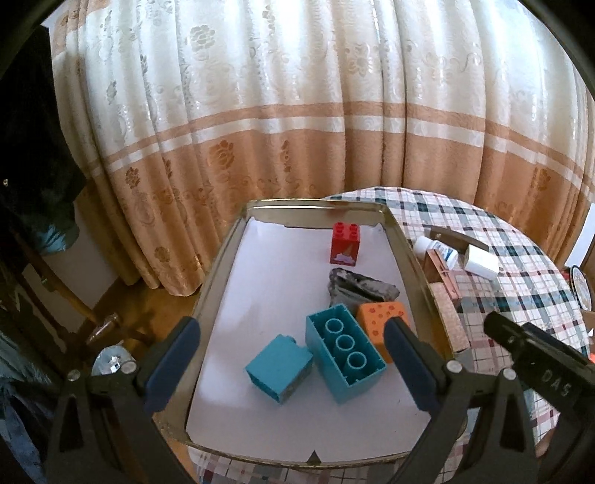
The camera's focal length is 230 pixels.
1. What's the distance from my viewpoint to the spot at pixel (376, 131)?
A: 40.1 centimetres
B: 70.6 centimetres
A
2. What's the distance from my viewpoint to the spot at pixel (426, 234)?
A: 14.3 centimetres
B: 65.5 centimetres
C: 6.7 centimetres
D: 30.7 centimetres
D
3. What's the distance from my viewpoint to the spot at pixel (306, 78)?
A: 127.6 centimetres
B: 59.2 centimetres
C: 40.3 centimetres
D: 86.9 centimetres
C
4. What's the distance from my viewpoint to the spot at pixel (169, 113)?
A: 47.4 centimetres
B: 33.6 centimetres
A
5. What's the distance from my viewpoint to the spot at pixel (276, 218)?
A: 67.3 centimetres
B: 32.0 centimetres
B
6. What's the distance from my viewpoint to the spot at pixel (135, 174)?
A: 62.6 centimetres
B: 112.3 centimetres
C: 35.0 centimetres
A
